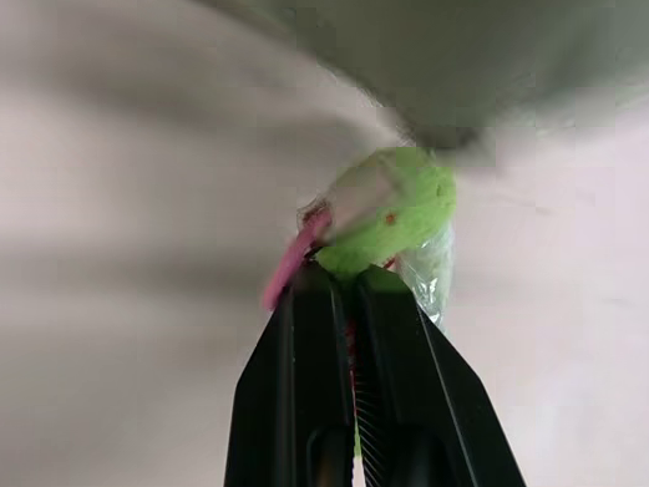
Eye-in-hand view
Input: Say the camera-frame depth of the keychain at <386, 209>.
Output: 0.089 m
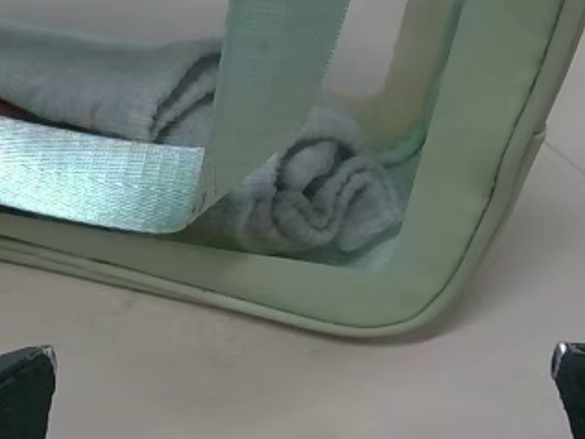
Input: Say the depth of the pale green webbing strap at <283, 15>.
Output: 0.147 m
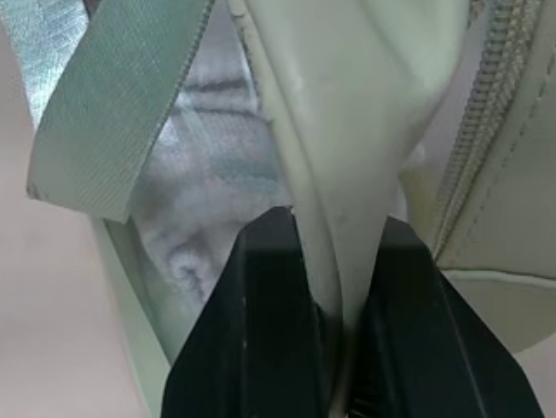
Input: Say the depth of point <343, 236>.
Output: 0.070 m
